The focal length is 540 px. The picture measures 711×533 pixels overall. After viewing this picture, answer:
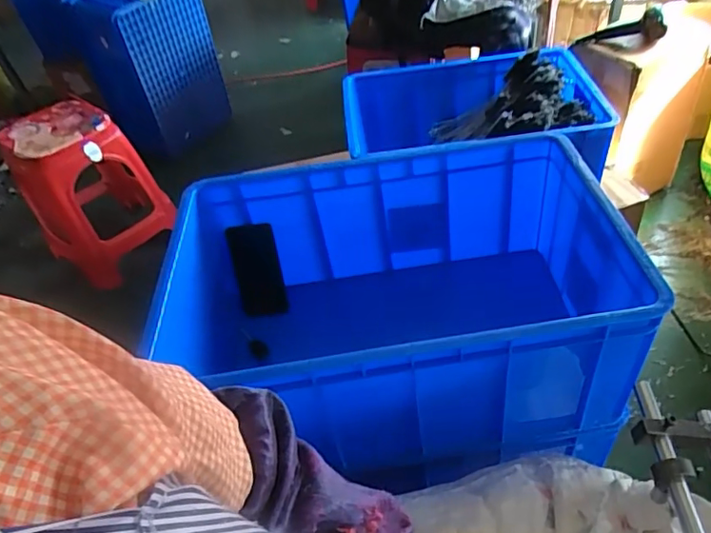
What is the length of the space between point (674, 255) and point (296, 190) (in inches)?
52.22

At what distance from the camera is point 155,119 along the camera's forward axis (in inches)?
101.79

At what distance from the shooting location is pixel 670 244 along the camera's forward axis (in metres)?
1.666

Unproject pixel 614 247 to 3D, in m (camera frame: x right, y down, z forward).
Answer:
(0.345, -0.025, 0.682)

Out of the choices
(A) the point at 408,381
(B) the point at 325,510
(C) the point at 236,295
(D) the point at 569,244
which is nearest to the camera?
(B) the point at 325,510

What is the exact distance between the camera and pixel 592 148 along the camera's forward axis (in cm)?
120.8

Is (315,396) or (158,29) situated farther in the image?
(158,29)

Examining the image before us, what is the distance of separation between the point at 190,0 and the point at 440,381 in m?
2.243

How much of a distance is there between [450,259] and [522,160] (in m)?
0.230

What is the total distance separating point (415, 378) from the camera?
618 mm

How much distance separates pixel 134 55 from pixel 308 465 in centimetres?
228.8

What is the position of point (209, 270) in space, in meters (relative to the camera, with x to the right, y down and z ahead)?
(-0.250, 0.010, 0.979)

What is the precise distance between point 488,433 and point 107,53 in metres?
2.291

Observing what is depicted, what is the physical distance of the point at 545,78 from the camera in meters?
1.264

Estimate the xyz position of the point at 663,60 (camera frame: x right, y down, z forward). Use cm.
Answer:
(86.3, -57.5, 145.2)

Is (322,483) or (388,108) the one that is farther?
(388,108)

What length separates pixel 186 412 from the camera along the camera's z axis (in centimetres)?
30.5

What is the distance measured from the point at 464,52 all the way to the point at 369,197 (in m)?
1.074

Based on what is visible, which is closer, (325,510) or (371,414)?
(325,510)

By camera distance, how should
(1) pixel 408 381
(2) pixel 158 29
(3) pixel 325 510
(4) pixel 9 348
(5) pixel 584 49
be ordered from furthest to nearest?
(2) pixel 158 29
(5) pixel 584 49
(1) pixel 408 381
(3) pixel 325 510
(4) pixel 9 348

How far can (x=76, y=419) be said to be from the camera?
0.217 metres

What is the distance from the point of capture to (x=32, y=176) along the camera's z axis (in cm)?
180.0

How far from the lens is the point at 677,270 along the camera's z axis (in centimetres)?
157.1
